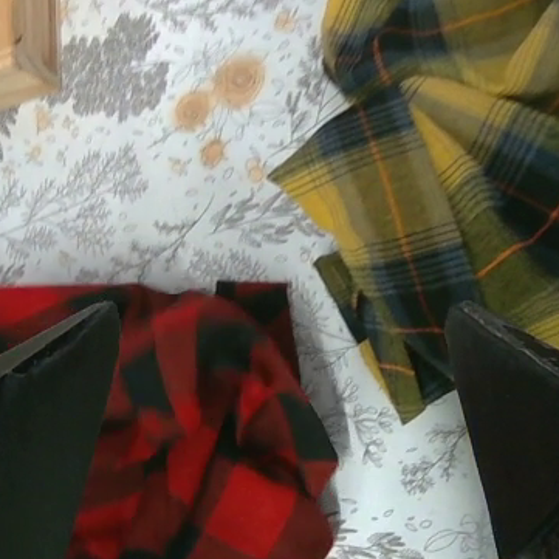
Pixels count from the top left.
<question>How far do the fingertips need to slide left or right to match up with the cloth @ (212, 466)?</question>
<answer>Left by 1.6 inches.</answer>
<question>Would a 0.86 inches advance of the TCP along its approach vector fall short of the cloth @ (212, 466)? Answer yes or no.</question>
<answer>Yes.</answer>
